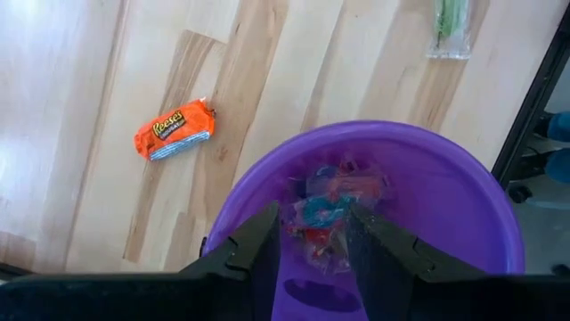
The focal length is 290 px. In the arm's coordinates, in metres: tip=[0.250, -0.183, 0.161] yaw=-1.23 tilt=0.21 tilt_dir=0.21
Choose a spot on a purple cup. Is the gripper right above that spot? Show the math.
Purple cup: pixel (427, 191)
Going straight down, the gripper lands at: (294, 158)
Offset right in the image ~ 0.084 m
Offset up in the image ~ -0.012 m
Image right, in the arm's axes = (cos(yaw), sin(yaw)) = (cos(-1.23), sin(-1.23)) = (0.334, -0.942)
Image up, in the arm's axes = (-sin(yaw), cos(yaw)) = (0.942, 0.334)
Move = offset right * image right + offset up * image up = 0.084 * (0.334, -0.942) + (-0.012) * (0.942, 0.334) = (0.017, -0.083) m
Target = tip + move = (0.250, -0.183) + (0.017, -0.083) = (0.267, -0.266) m
Distance to move = sqrt(0.017**2 + (-0.083)**2) = 0.085 m
Lined up (within 0.02 m)? 0.085 >= 0.02, so no
